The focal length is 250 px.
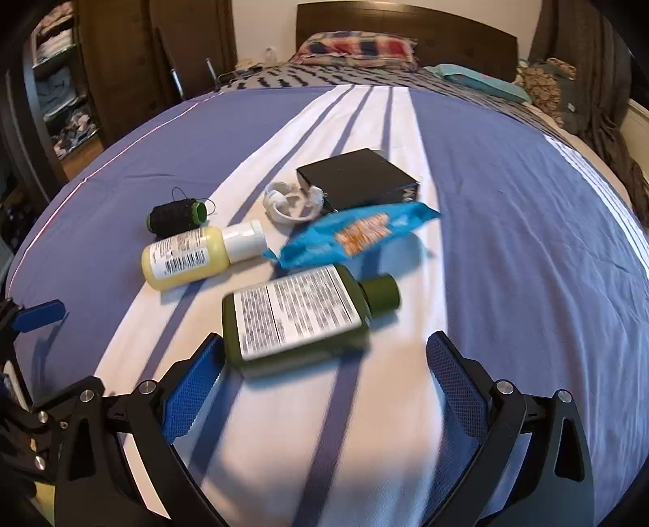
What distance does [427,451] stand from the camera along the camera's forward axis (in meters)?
0.077

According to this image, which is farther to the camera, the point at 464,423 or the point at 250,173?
the point at 250,173

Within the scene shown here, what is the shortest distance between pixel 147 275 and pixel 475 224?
23.4cm

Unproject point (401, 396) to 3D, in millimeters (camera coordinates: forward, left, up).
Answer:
(96, -34, -57)

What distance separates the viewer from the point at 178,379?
0.071 metres

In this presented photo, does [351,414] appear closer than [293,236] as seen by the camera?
Yes

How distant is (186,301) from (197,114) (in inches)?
21.19

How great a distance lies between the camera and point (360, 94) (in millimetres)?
470

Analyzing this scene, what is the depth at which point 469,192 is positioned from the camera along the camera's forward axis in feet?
0.650

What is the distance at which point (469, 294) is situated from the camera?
0.423ft

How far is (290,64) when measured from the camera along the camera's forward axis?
1.025 meters

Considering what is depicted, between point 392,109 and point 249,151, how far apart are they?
0.282 meters

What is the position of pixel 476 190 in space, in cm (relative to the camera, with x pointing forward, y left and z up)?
(20.1, -14.7, 7.4)

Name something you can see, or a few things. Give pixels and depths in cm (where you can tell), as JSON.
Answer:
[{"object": "matte black box", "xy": [356, 180], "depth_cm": 17.1}, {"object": "bed", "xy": [507, 243], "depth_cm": 15.5}, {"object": "plaid pillow", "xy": [356, 46]}, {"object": "dark wooden headboard", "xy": [405, 28]}, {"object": "flat dark green bottle", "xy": [300, 316], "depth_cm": 10.2}, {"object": "pale yellow bottle", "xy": [194, 255], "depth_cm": 13.1}]

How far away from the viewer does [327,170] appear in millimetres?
183

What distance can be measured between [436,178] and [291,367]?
208 mm

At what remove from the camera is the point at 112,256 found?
169mm

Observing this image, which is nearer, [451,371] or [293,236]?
[451,371]
